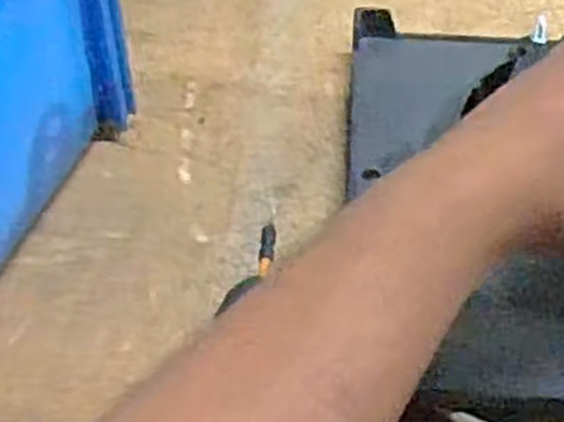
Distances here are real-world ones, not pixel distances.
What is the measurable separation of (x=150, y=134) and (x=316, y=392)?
0.310 metres

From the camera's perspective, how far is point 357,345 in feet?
0.813

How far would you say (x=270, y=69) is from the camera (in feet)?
1.909

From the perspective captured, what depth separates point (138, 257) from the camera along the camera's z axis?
452 millimetres

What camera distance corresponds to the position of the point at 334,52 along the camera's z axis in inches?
23.66

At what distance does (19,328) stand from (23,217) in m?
0.052

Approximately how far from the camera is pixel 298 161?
511mm

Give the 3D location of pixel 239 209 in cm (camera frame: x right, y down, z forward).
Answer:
(-2.1, -0.1, 47.9)

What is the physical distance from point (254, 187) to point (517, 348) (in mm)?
176

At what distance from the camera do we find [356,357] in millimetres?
247

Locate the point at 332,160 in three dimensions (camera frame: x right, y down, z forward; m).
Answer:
(0.030, -0.029, 0.513)

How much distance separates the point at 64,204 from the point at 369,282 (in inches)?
10.27

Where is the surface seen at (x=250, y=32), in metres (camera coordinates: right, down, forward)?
(-0.020, -0.122, 0.620)

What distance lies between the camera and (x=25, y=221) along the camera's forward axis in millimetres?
441

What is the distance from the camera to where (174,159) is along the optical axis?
0.509m

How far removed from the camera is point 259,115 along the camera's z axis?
21.41 inches

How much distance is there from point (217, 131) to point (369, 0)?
19.7 cm

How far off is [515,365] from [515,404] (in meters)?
0.017
